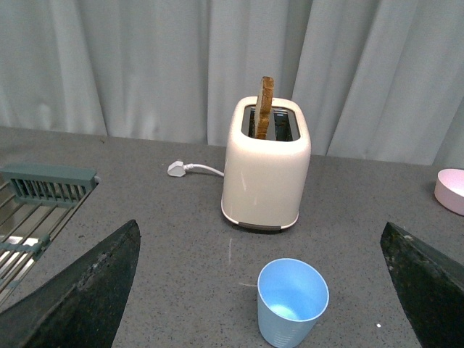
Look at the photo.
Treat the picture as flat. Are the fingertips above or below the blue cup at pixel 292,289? above
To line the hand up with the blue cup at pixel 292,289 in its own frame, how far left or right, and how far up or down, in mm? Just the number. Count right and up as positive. 67, -238
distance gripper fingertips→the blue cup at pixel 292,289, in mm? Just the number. 298
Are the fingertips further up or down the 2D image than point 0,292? up
